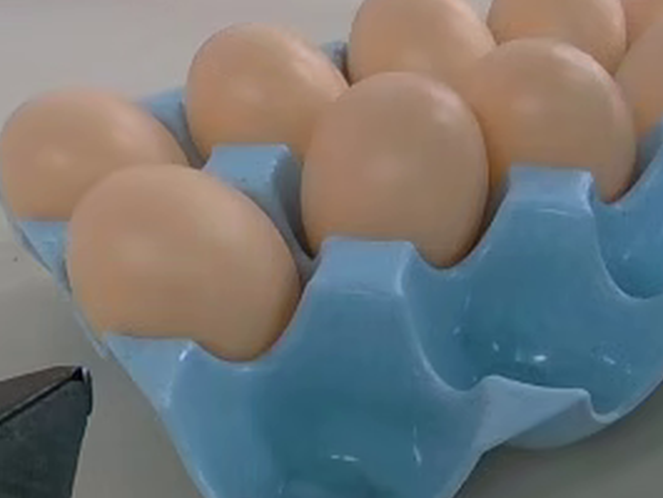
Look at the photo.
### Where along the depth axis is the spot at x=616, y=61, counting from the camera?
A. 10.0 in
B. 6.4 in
A

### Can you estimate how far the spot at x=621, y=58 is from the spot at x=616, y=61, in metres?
0.002 m

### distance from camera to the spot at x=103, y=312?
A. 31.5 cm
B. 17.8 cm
B

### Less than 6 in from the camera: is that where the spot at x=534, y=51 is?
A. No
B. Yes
A

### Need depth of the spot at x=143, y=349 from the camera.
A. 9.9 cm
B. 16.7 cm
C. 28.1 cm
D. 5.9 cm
B

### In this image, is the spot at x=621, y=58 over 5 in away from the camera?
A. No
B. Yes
B

